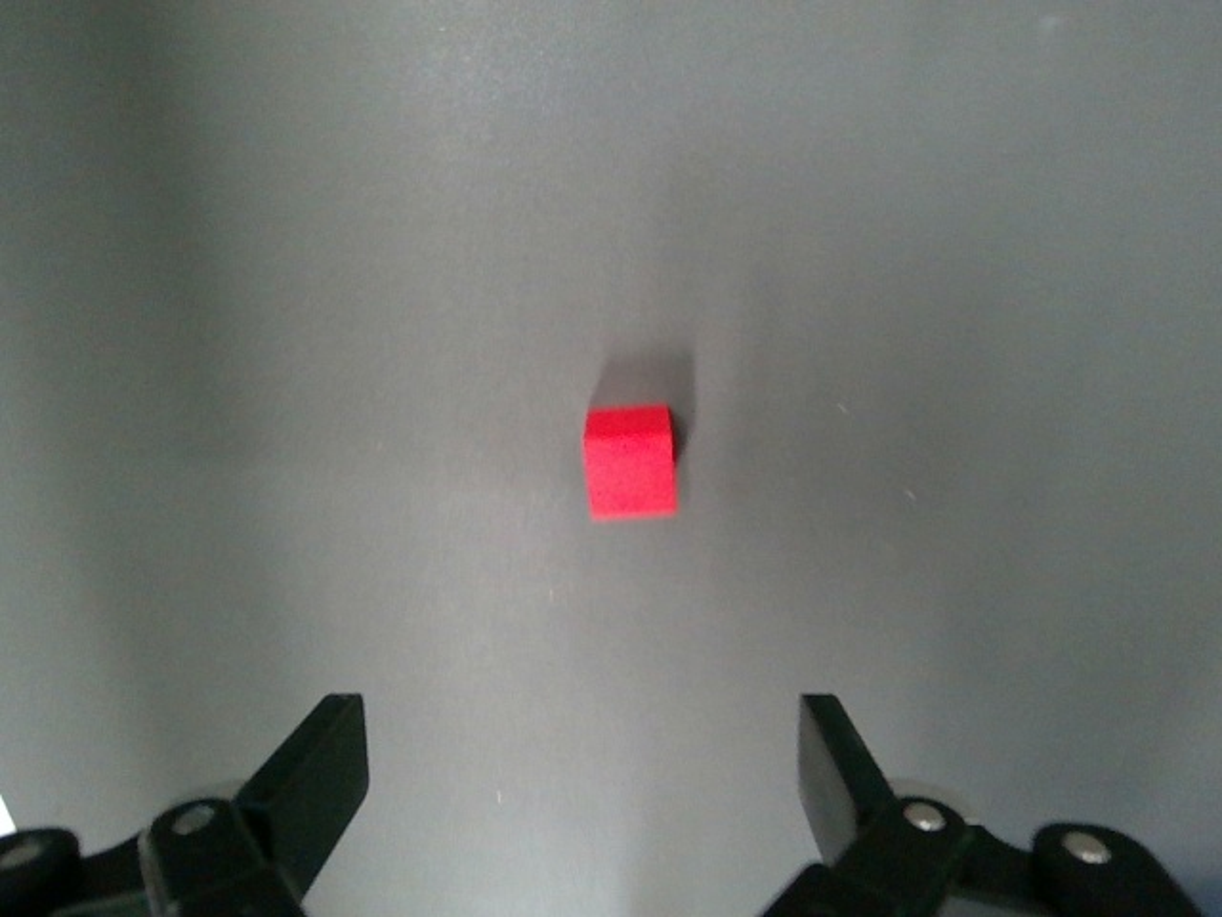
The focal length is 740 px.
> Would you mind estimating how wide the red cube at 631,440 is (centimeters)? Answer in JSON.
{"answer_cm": 3.6}
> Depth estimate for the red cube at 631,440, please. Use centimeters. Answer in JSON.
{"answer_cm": 29.7}
